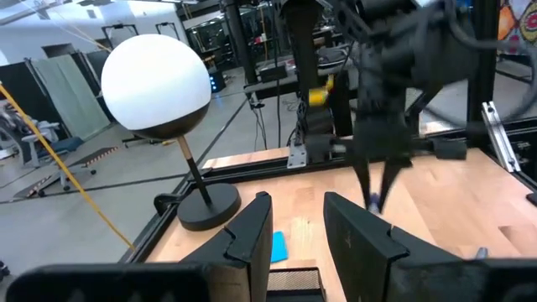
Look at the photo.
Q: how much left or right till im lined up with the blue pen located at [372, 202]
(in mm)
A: 126 mm to the right
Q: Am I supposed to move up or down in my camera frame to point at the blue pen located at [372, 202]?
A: down
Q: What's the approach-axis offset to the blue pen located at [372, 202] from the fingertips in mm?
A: around 222 mm
